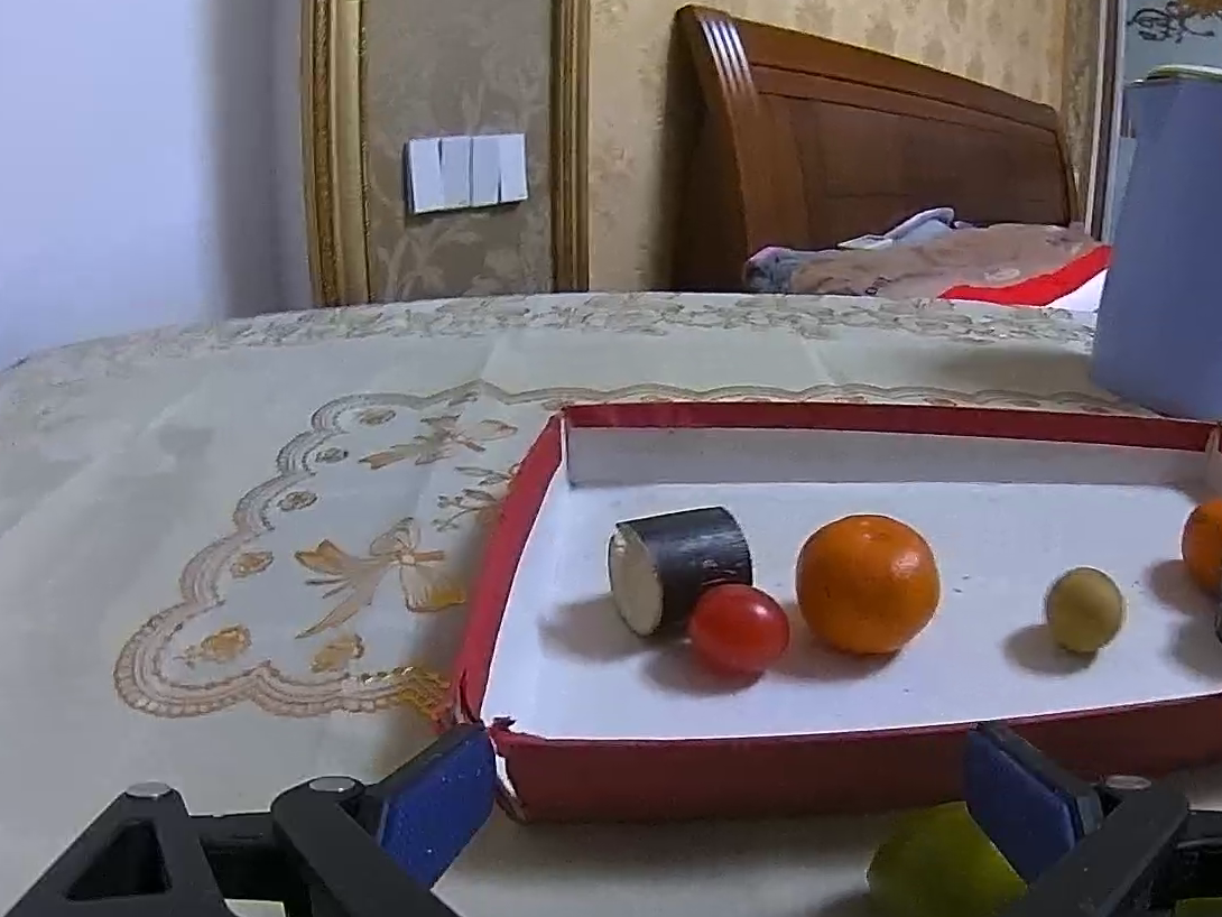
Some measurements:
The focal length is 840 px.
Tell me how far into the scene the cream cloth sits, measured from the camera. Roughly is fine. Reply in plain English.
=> That's 28 cm.
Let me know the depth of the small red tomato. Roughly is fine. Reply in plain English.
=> Somewhere near 23 cm.
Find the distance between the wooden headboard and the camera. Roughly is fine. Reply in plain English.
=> The depth is 137 cm.
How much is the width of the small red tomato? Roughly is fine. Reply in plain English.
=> Best guess: 3 cm.
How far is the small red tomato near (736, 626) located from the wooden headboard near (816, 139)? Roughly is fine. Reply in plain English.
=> The distance is about 136 cm.
